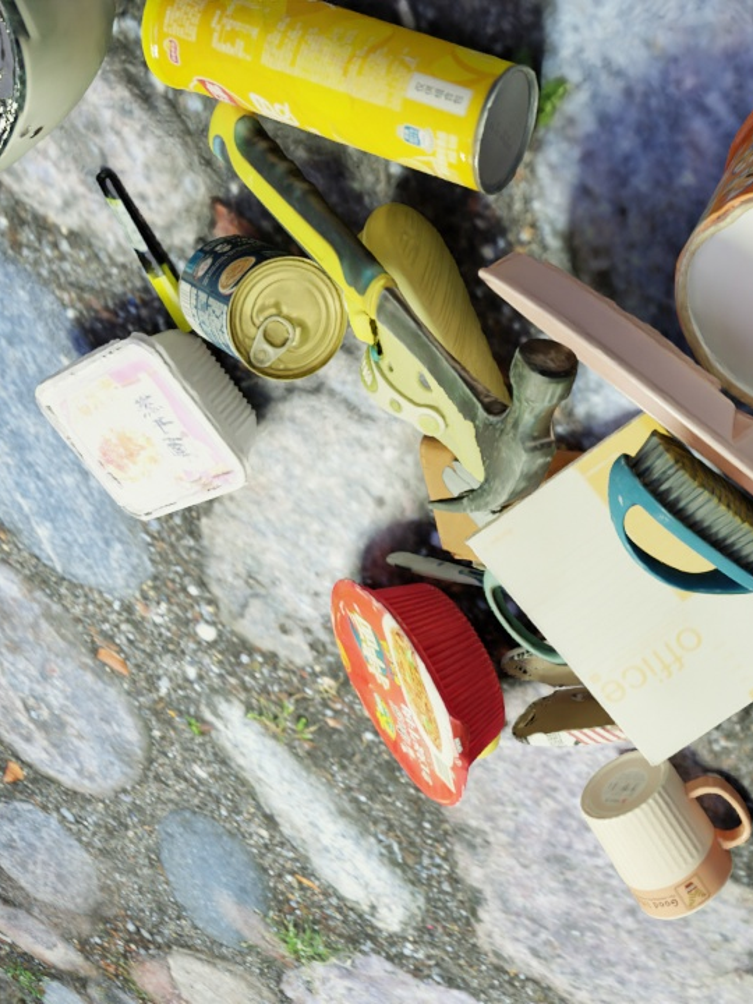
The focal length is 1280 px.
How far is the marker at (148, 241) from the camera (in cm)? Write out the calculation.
Edges: (102, 167), (192, 331)
True size parallel to the image plane: about 13.3 cm
Size in the image = sqrt((192 - 102)^2 + (331 - 167)^2) = 187 px
Distance = focal length * true size / size in the image = 1280 * 13.3 / 187 = 91.0 cm
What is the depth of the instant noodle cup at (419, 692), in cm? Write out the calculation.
Edges: (340, 579), (458, 801)
True size parallel to the image plane: about 19.3 cm
Size in the image = sqrt((458 - 340)^2 + (801 - 579)^2) = 251 px
Distance = focal length * true size / size in the image = 1280 * 19.3 / 251 = 98.4 cm
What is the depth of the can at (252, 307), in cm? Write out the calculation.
Edges: (193, 252), (338, 350)
True size parallel to the image plane: about 11.0 cm
Size in the image = sqrt((338 - 193)^2 + (350 - 252)^2) = 175 px
Distance = focal length * true size / size in the image = 1280 * 11.0 / 175 = 80.5 cm
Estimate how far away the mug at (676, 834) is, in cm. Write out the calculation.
Edges: (623, 754), (718, 893)
True size parallel to the image plane: about 13.1 cm
Size in the image = sqrt((718 - 623)^2 + (893 - 754)^2) = 168 px
Distance = focal length * true size / size in the image = 1280 * 13.1 / 168 = 99.8 cm
